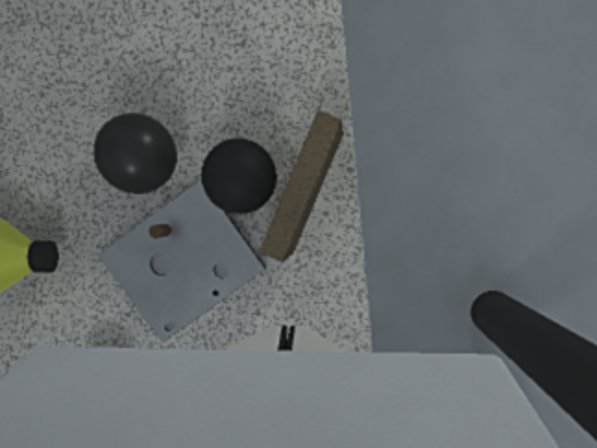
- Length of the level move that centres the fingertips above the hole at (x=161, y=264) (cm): 16.1
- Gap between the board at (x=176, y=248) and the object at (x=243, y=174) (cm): 0.8
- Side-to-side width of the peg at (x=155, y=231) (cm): 1.2
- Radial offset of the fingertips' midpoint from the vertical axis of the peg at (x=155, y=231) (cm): 15.7
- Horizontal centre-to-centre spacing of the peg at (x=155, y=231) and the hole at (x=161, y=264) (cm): 3.2
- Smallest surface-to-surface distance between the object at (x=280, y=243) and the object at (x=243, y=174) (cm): 1.5
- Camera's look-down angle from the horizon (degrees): 84
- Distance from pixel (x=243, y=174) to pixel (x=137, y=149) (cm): 8.9
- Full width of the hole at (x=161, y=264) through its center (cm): 2.2
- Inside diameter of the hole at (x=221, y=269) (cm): 1.6
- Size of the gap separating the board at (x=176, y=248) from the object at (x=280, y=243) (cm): 1.9
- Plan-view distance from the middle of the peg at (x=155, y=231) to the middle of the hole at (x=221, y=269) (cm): 6.5
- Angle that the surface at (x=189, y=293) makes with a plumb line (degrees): 90
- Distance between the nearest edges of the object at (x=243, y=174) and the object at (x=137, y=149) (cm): 2.5
